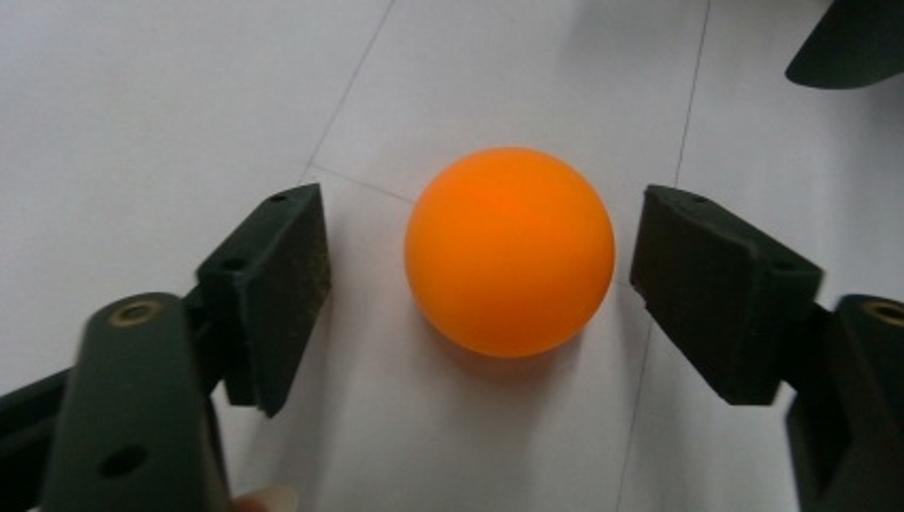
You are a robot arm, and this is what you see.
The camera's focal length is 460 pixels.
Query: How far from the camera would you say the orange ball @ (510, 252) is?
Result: 7.4 cm
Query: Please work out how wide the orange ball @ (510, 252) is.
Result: 3.7 cm
